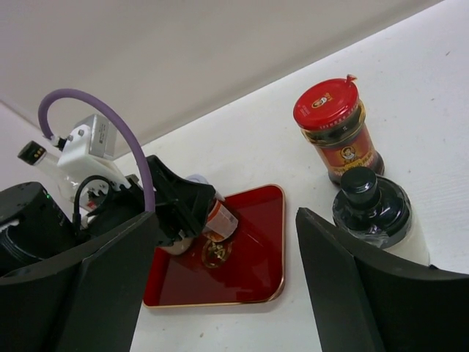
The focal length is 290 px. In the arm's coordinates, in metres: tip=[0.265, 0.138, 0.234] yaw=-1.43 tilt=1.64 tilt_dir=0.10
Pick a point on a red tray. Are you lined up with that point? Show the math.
Red tray: at (237, 270)
Spot straight below the gripper: (355, 328)
Gap right in the picture ≈ -0.132 m
Gap up in the picture ≈ 0.095 m
Picture right, in the arm's axes = (cos(yaw), sin(yaw)) = (cos(-1.43), sin(-1.43)) = (0.140, -0.990)
Picture up, in the arm's axes = (-sin(yaw), cos(yaw)) = (0.990, 0.140)
Move = gap right × picture right + gap up × picture up = -0.132 × (0.140, -0.990) + 0.095 × (0.990, 0.140) = (0.076, 0.144) m
New position = tip + move = (0.265, 0.138) + (0.076, 0.144) = (0.341, 0.282) m
Distance to move = √(0.076² + 0.144²) = 0.163 m
Lined up (within 0.02 m)? 0.163 ≥ 0.02, so no
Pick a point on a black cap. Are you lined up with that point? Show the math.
Black cap: at (33, 152)
Spot straight below the gripper: (355, 328)
Gap right in the picture ≈ -0.315 m
Gap up in the picture ≈ 0.222 m
Picture right, in the arm's axes = (cos(yaw), sin(yaw)) = (cos(-1.43), sin(-1.43)) = (0.140, -0.990)
Picture up, in the arm's axes = (-sin(yaw), cos(yaw)) = (0.990, 0.140)
Move = gap right × picture right + gap up × picture up = -0.315 × (0.140, -0.990) + 0.222 × (0.990, 0.140) = (0.176, 0.343) m
New position = tip + move = (0.265, 0.138) + (0.176, 0.343) = (0.441, 0.481) m
Distance to move = √(0.176² + 0.343²) = 0.386 m
Lined up (within 0.02 m)? 0.386 ≥ 0.02, so no
